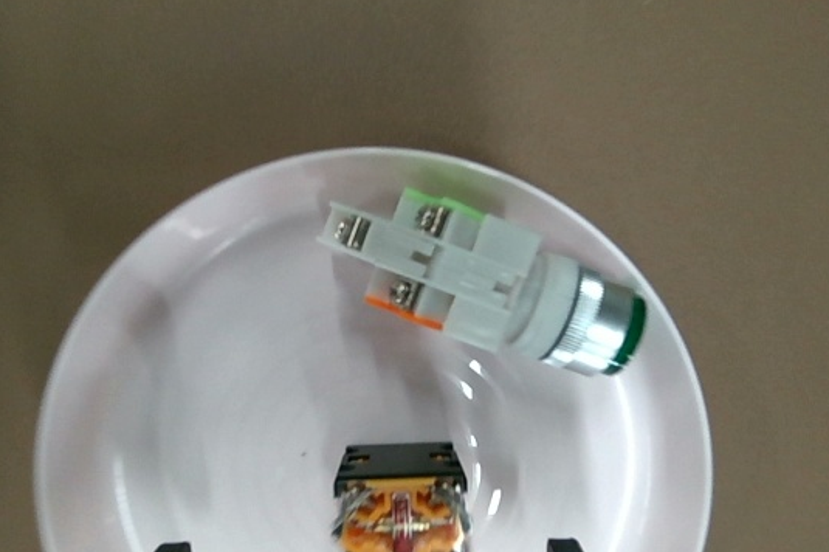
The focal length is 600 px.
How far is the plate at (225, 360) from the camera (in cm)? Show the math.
Real size ≈ 18.1 cm
Edge pixels: (39, 425), (707, 425)
Size in the image = 707 - 39 = 668 px
Distance from the camera = focal length × real size / size in the image = 600 × 18.1 / 668 = 16.3 cm
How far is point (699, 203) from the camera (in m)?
0.17
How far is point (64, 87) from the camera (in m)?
0.17
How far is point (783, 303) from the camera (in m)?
0.18
